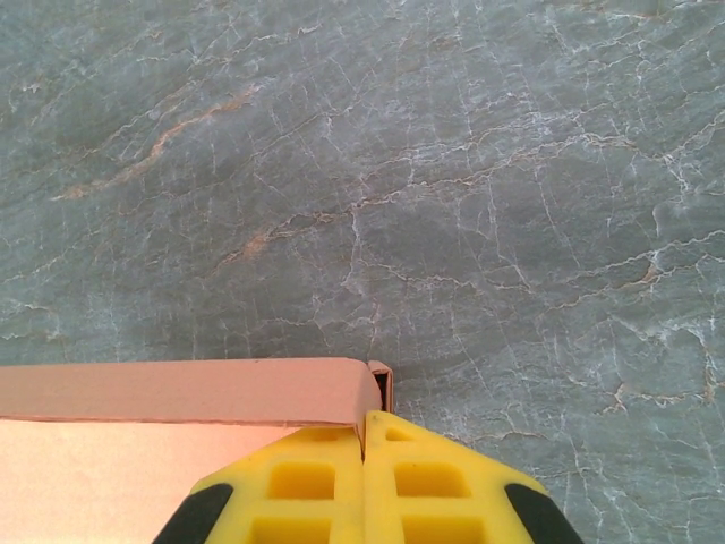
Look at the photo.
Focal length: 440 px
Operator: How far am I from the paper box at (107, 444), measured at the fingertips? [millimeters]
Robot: 59 mm
